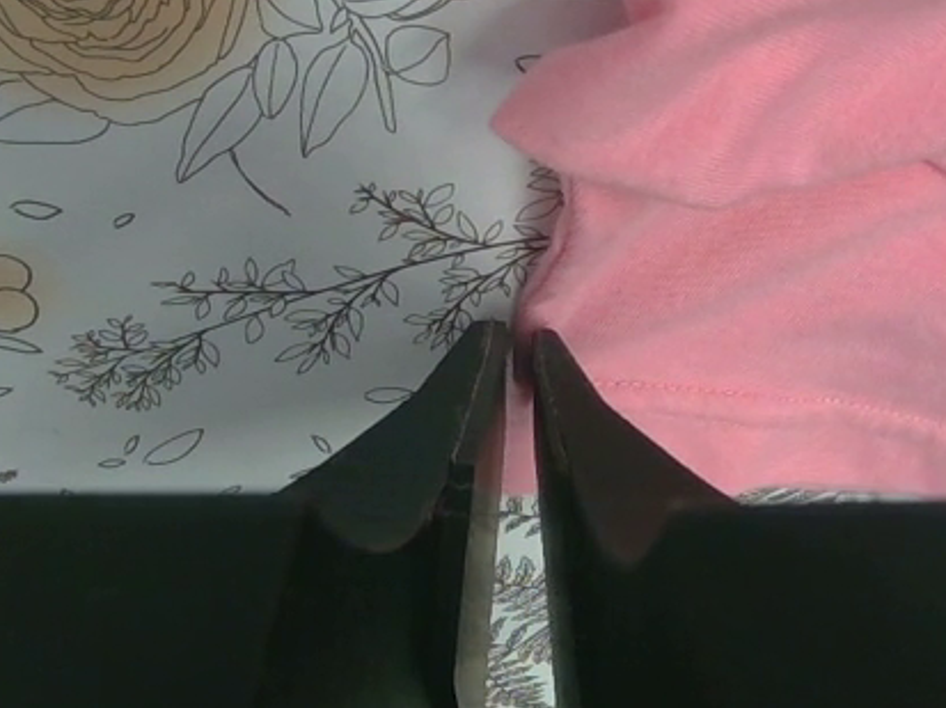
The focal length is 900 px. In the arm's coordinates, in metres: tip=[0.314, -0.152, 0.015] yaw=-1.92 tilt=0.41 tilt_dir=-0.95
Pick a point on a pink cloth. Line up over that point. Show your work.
Pink cloth: at (912, 156)
Where the gripper would land: (512, 343)
Gap right in the image ≈ 0.054 m
Gap up in the image ≈ 0.036 m
Image right, in the arm's axes = (cos(yaw), sin(yaw)) = (cos(-1.92), sin(-1.92)) = (-0.342, -0.940)
Image up, in the arm's axes = (-sin(yaw), cos(yaw)) = (0.940, -0.342)
Move = gap right · image right + gap up · image up = 0.054 · (-0.342, -0.940) + 0.036 · (0.940, -0.342) = (0.015, -0.063) m
Goal = tip + move = (0.314, -0.152) + (0.015, -0.063) = (0.329, -0.215) m
Length of the move = √(0.015² + (-0.063)²) = 0.065 m
Already lined up (within 0.02 m)? 0.065 ≥ 0.02, so no
